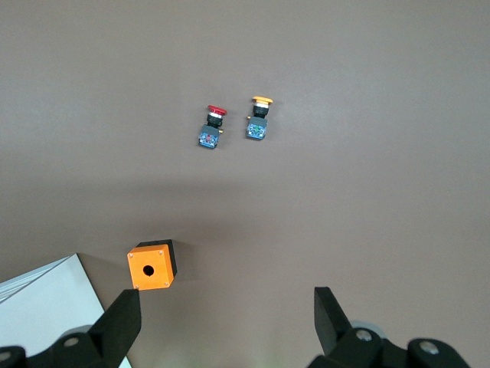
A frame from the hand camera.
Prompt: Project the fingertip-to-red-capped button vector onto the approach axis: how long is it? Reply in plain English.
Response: Projected onto the approach axis, the distance from the fingertips to the red-capped button comes to 16 inches.

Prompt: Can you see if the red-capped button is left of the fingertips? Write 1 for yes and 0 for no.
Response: 1

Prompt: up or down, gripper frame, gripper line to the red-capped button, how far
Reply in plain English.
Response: The up/down offset of the red-capped button from the tool axis, in the gripper's frame, is 6 inches up.

